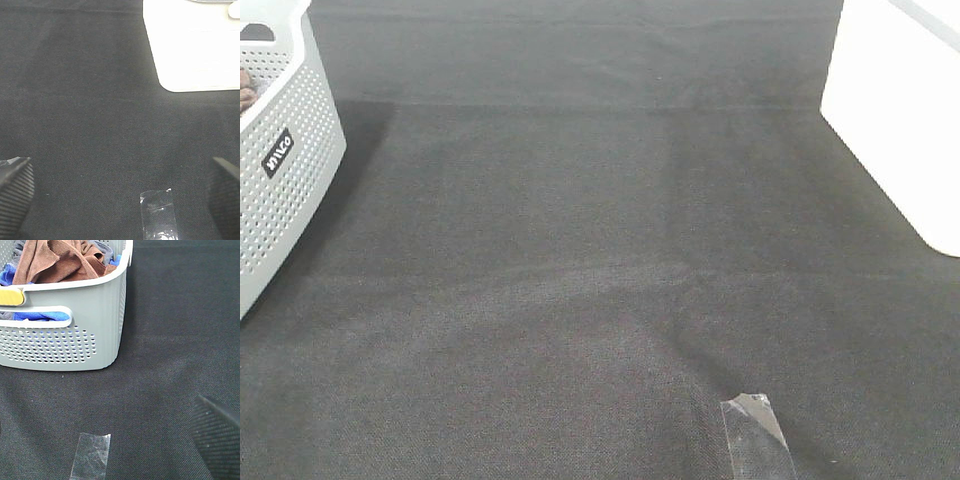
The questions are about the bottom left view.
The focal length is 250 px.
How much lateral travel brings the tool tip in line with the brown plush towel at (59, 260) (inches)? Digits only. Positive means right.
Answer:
-2.4
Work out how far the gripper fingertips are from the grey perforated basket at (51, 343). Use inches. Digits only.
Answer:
10.0
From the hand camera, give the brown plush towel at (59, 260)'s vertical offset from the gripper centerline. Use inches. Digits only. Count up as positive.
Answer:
2.5
